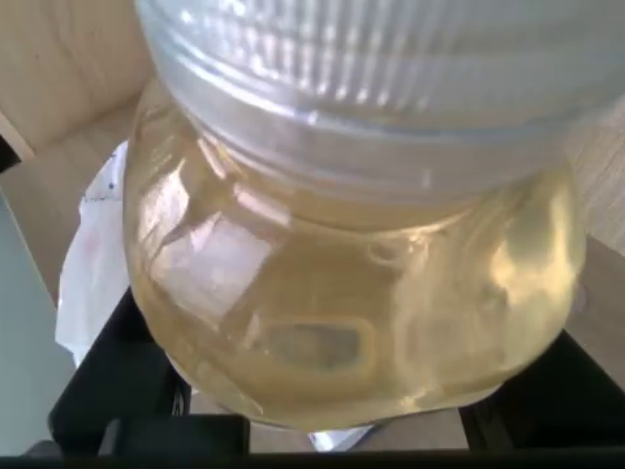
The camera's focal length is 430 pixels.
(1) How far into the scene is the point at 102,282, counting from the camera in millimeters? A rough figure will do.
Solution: 345
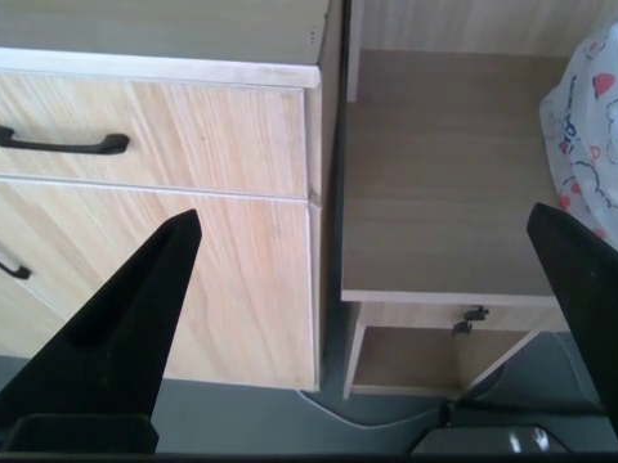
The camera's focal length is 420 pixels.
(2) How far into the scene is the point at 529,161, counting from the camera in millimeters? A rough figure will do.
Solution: 597
